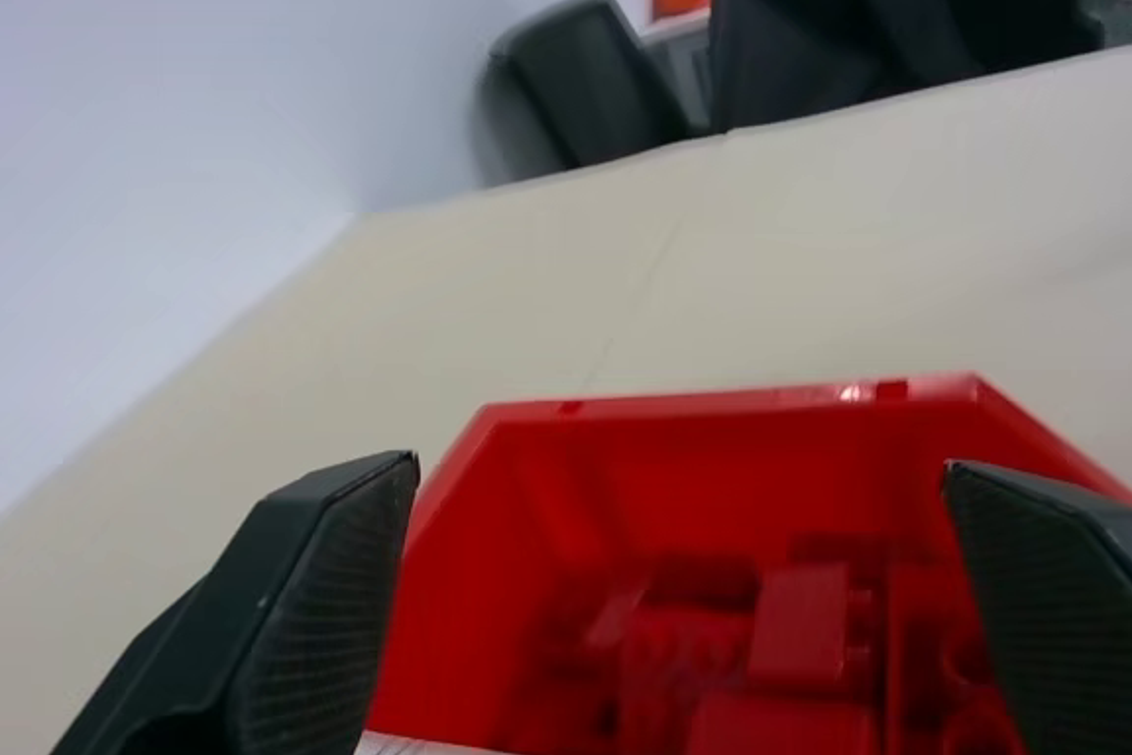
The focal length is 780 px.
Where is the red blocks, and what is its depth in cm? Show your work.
Location: (757, 649)
Edges: (755, 622), (872, 632)
Size in the image = sqrt((872 - 755)**2 + (632 - 622)**2) = 117 px
Real size ~ 2.7 cm
Distance = focal length * real size / size in the image = 780 * 2.7 / 117 = 18.0 cm
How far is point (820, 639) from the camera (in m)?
0.172
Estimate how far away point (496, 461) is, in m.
0.236
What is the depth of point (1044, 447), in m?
0.170
